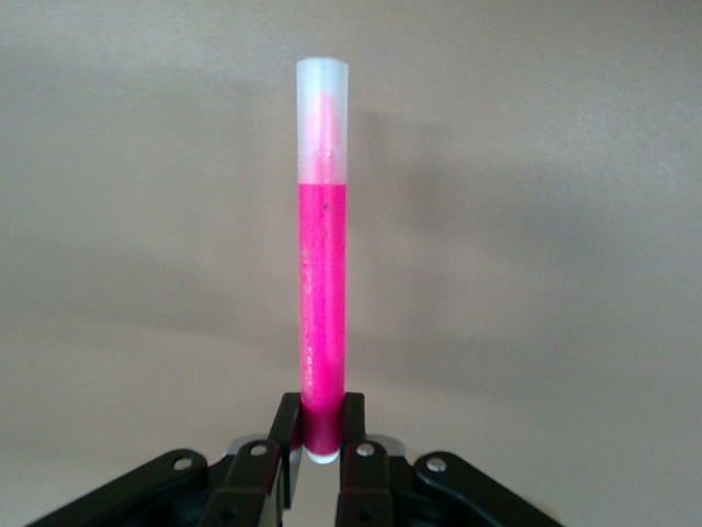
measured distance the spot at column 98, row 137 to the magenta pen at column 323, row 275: 6 inches.
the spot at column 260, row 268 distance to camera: 9 inches.
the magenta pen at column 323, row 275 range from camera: 5 inches.
